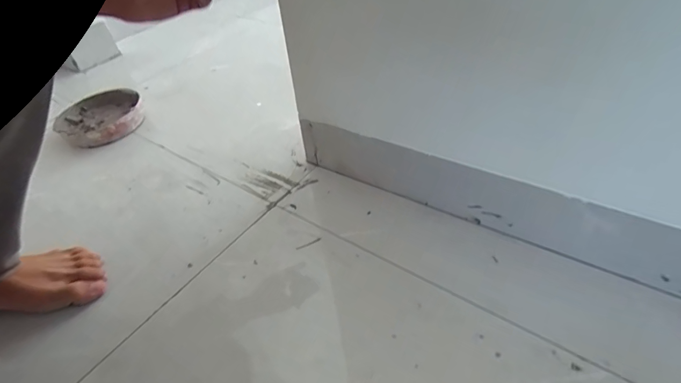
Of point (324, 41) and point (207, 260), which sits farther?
point (207, 260)

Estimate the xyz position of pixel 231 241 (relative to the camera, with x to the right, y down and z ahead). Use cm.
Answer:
(-16.5, 7.5, 57.3)

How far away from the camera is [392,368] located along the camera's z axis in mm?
418

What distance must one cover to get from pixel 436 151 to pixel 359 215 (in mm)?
156

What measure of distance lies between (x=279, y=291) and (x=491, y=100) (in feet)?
1.145

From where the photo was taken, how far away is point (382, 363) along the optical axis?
42.3 centimetres

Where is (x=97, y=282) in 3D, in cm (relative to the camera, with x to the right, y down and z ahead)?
(-33.0, 12.5, 51.5)

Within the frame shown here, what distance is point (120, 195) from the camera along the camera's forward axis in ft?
2.197

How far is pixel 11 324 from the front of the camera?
0.480m

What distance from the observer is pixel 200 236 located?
1.927 ft

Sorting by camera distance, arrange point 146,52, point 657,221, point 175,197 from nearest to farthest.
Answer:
1. point 657,221
2. point 175,197
3. point 146,52

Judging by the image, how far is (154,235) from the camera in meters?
0.600

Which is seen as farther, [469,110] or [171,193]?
[171,193]

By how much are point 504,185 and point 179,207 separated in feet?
1.645

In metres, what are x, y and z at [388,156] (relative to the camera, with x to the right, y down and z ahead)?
(0.072, -0.053, 0.576)

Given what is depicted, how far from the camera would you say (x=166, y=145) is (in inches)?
31.44

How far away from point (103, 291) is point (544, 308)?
0.570 meters

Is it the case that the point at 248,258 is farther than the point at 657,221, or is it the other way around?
the point at 248,258

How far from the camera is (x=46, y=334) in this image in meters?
0.485

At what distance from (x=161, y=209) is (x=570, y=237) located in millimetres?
612

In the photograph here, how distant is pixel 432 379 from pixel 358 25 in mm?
405

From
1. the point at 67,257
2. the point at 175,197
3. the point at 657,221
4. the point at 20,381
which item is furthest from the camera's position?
the point at 175,197

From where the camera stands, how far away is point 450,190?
1.785 feet
